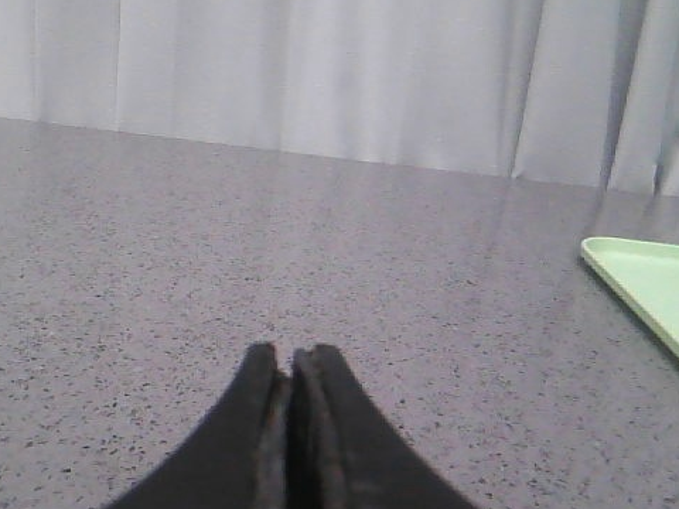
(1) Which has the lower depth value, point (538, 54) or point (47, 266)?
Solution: point (47, 266)
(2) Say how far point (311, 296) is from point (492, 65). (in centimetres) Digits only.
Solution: 44.0
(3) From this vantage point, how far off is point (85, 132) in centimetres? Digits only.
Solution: 73.7
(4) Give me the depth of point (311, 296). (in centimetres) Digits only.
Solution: 41.0
